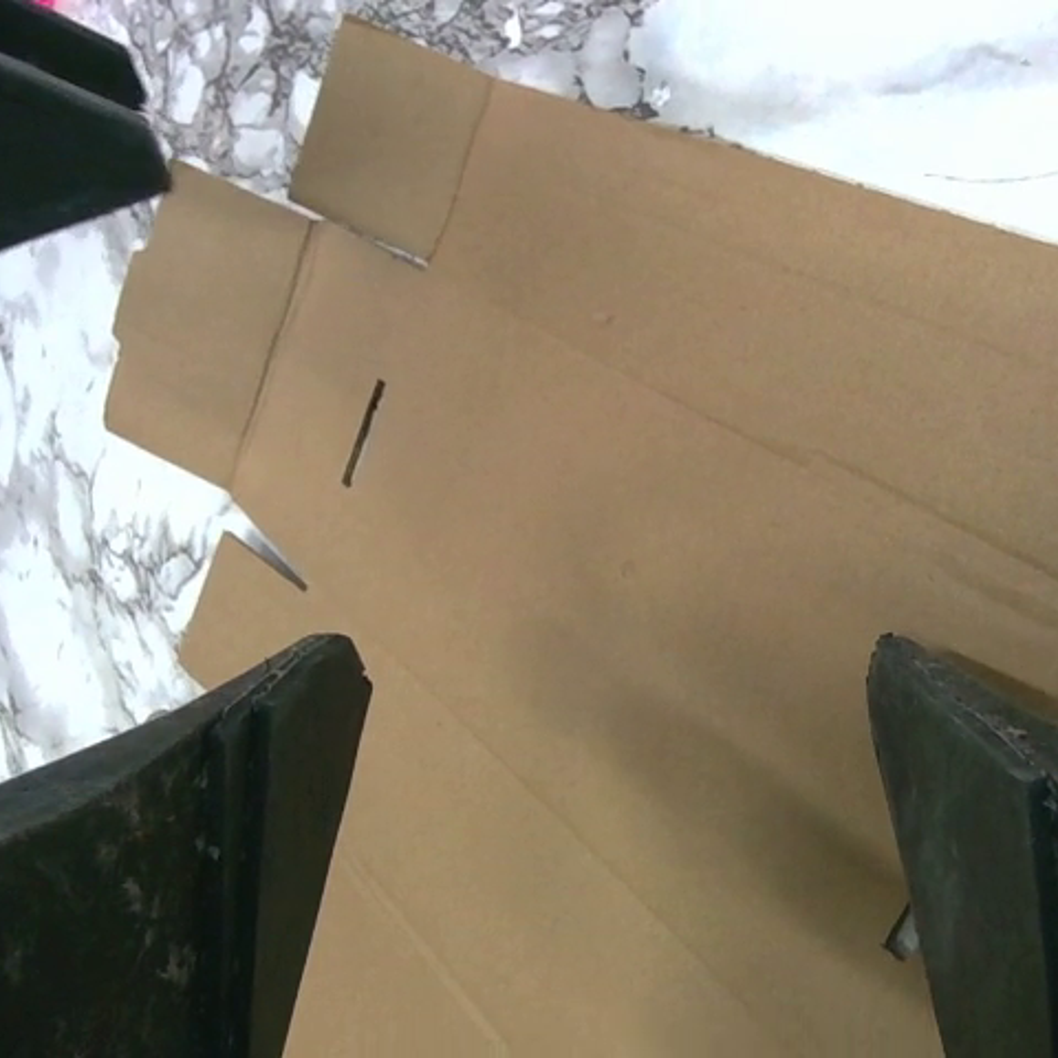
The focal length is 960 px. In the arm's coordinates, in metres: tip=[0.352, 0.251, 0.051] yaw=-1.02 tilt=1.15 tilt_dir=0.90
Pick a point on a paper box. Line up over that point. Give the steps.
Paper box: pixel (662, 417)
Where the gripper would land: (736, 660)
Error right in the image ≈ -0.015 m
Error up in the image ≈ 0.049 m
Image right, in the arm's axes = (cos(yaw), sin(yaw)) = (cos(-1.02), sin(-1.02)) = (0.523, -0.852)
Image up, in the arm's axes = (-sin(yaw), cos(yaw)) = (0.852, 0.523)
Move = error right · image right + error up · image up = -0.015 · (0.523, -0.852) + 0.049 · (0.852, 0.523) = (0.034, 0.038) m
Goal = tip + move = (0.352, 0.251) + (0.034, 0.038) = (0.386, 0.289) m
Length of the move = √(0.034² + 0.038²) = 0.051 m
Already lined up (within 0.02 m)? 0.051 ≥ 0.02, so no
